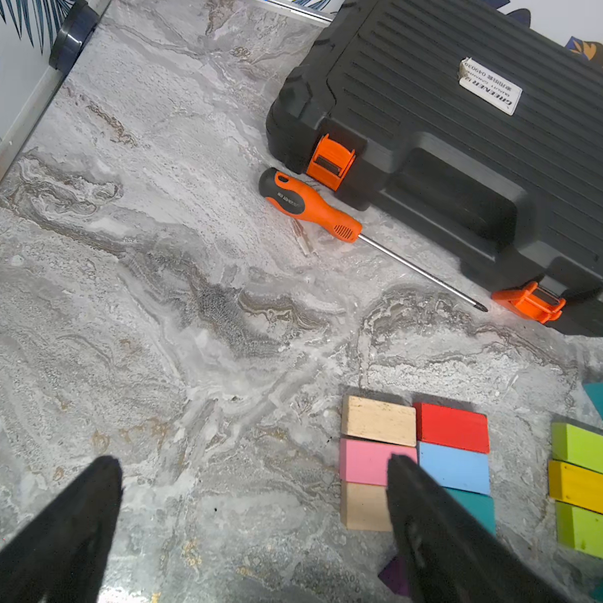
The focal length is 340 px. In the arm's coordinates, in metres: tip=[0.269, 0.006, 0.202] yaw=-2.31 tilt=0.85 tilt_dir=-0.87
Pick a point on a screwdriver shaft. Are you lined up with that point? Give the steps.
Screwdriver shaft: at (368, 239)
Spot straight below the gripper: (222, 443)
Offset right in the picture ~ 0.139 m
Offset up in the picture ~ 0.174 m
Picture right, in the arm's axes = (cos(yaw), sin(yaw)) = (cos(-2.31), sin(-2.31)) = (-0.674, -0.739)
Picture up, in the arm's axes = (-sin(yaw), cos(yaw)) = (0.739, -0.674)
Move = offset right * picture right + offset up * picture up = 0.139 * (-0.674, -0.739) + 0.174 * (0.739, -0.674) = (0.035, -0.220) m
Target = tip + move = (0.269, 0.006) + (0.035, -0.220) = (0.304, -0.214) m
Distance to move = sqrt(0.035**2 + (-0.220)**2) = 0.223 m
Lined up (within 0.02 m)? 0.223 >= 0.02, so no
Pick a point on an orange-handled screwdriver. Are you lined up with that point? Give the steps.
Orange-handled screwdriver: at (294, 197)
Spot straight below the gripper: (222, 443)
Offset right in the picture ~ 0.061 m
Offset up in the picture ~ 0.203 m
Picture right, in the arm's axes = (cos(yaw), sin(yaw)) = (cos(-2.31), sin(-2.31)) = (-0.674, -0.739)
Picture up, in the arm's axes = (-sin(yaw), cos(yaw)) = (0.739, -0.674)
Move = offset right * picture right + offset up * picture up = 0.061 * (-0.674, -0.739) + 0.203 * (0.739, -0.674) = (0.109, -0.182) m
Target = tip + move = (0.269, 0.006) + (0.109, -0.182) = (0.378, -0.176) m
Distance to move = sqrt(0.109**2 + (-0.182)**2) = 0.212 m
Lined up (within 0.02 m)? 0.212 >= 0.02, so no
